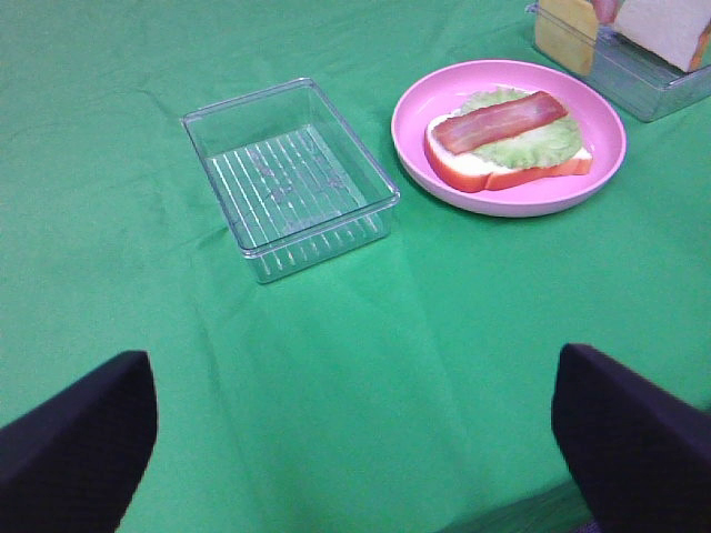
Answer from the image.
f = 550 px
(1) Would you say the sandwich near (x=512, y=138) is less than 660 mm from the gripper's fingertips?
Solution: Yes.
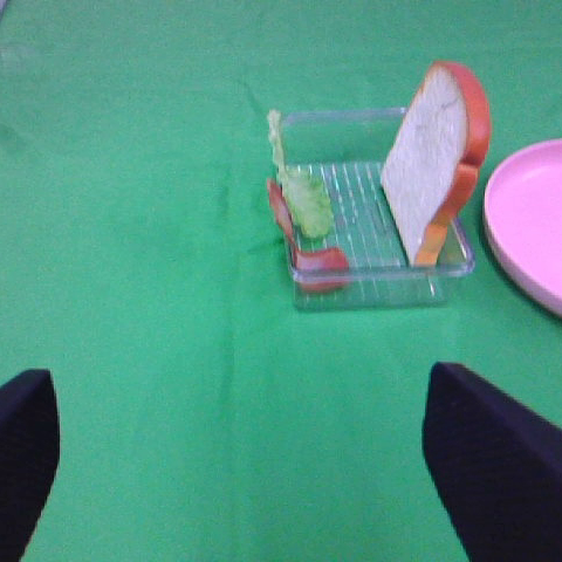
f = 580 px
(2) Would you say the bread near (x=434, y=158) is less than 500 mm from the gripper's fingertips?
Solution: Yes.
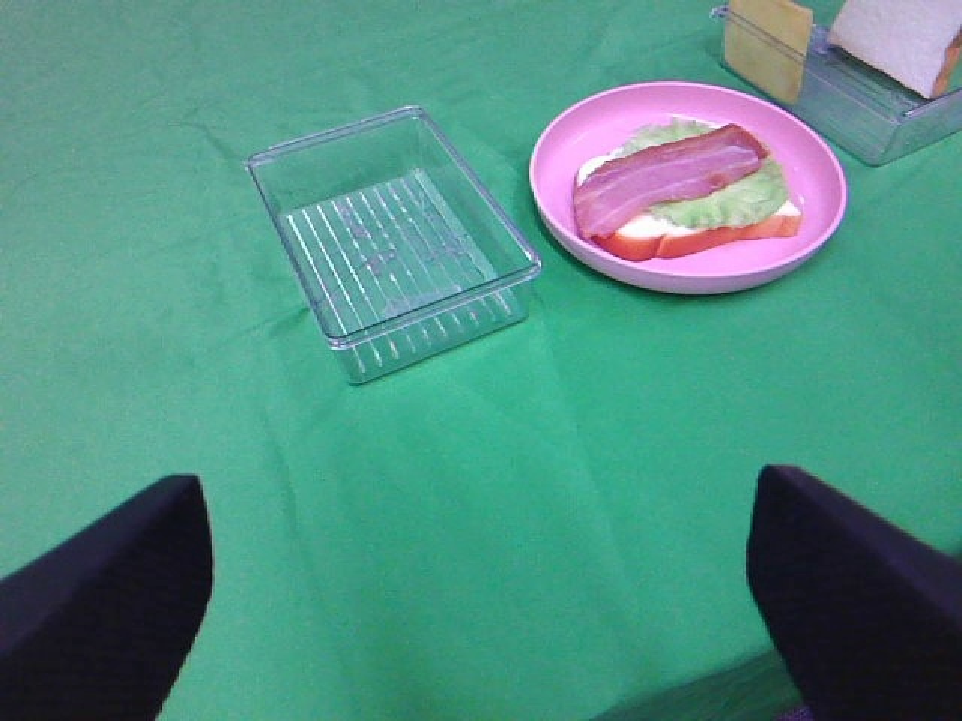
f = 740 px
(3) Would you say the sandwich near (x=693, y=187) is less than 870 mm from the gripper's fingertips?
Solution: Yes.
